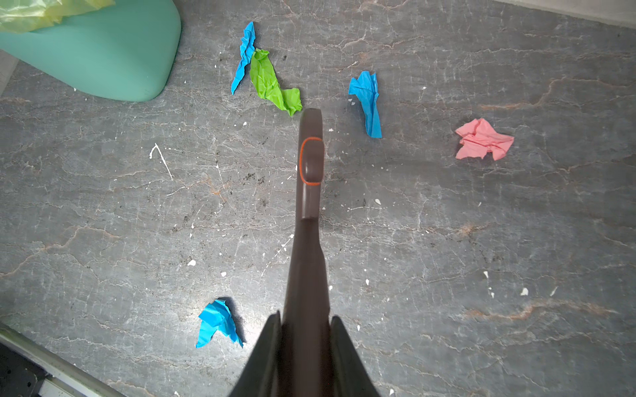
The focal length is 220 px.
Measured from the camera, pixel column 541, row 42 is 32.4 cm away.
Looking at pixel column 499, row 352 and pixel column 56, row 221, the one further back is pixel column 56, row 221.
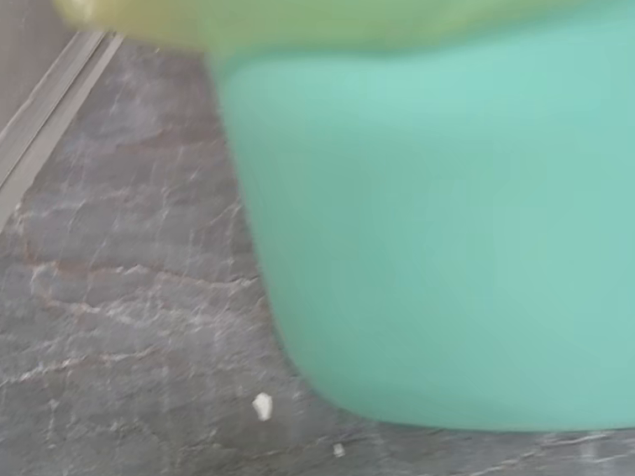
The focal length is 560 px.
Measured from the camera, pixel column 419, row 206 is 10.9 cm away.
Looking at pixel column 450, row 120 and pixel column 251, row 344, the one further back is pixel column 251, row 344.
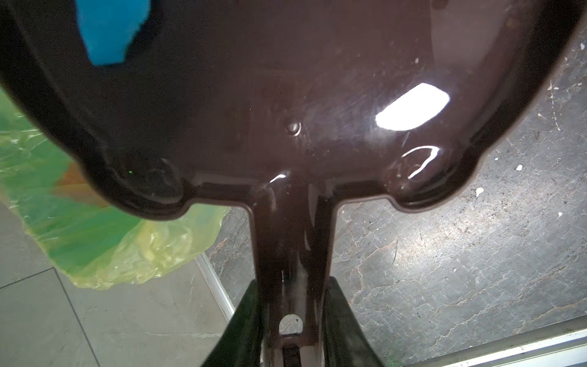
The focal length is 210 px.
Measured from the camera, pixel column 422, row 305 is 32.7 cm away.
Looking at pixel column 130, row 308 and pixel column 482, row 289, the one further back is pixel column 130, row 308.
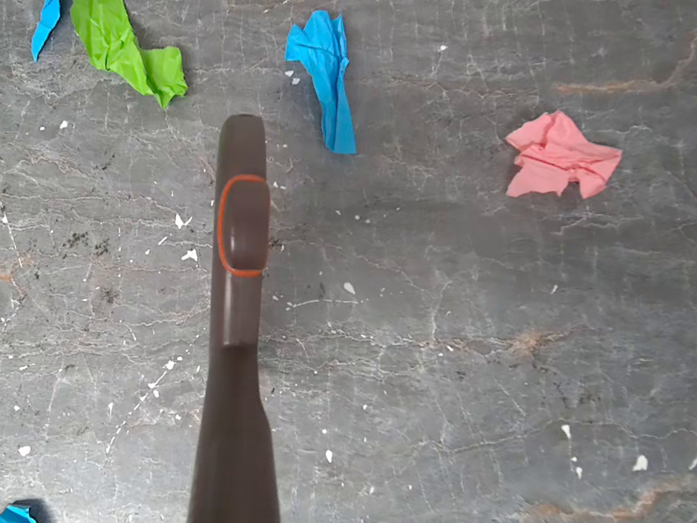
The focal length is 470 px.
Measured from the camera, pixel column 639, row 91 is 39.5 cm away.
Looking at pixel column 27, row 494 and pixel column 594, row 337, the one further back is pixel column 594, row 337.
